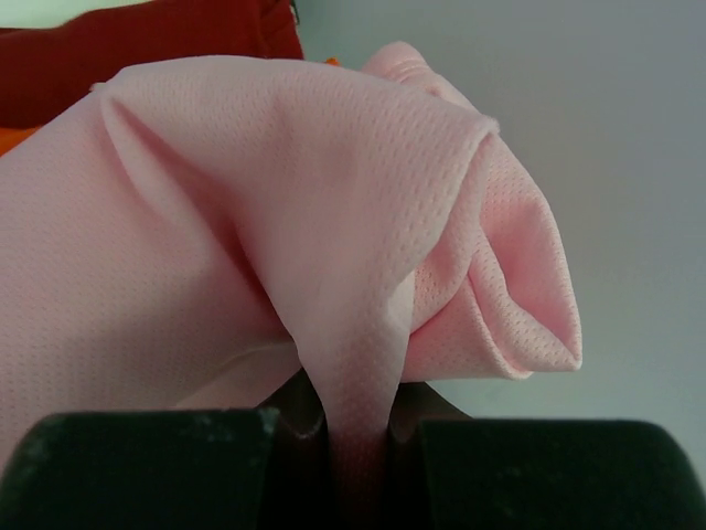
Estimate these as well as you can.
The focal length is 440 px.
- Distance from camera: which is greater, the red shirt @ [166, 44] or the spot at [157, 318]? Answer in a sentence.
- The red shirt @ [166, 44] is more distant.
